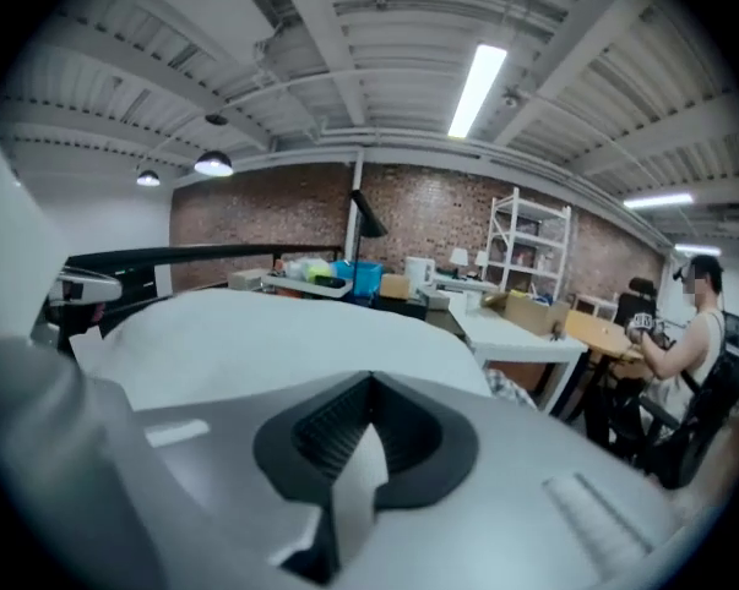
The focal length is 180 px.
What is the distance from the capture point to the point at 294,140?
2660 mm

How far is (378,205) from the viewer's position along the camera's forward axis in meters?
2.676

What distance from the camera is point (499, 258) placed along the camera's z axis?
98.02 inches

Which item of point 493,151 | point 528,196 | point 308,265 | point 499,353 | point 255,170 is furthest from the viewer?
point 255,170

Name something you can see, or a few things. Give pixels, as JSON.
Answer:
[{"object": "pillowcase", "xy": [295, 339]}]

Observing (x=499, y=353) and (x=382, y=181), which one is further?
(x=382, y=181)

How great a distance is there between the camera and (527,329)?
690 millimetres

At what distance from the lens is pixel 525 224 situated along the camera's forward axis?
230.1 cm

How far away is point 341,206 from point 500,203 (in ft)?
7.979

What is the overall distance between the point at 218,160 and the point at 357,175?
75.76 inches

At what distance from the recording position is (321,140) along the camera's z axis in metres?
2.205

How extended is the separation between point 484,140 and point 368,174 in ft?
6.014

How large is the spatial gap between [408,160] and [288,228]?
231.4 centimetres

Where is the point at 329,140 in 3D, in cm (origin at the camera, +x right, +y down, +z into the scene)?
(-61.0, -229.3, 219.4)

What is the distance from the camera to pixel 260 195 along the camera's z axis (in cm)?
297.6

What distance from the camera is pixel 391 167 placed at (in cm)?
249.5

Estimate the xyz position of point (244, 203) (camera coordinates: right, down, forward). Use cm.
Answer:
(-254.6, -181.6, 307.4)

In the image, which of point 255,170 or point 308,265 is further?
point 255,170
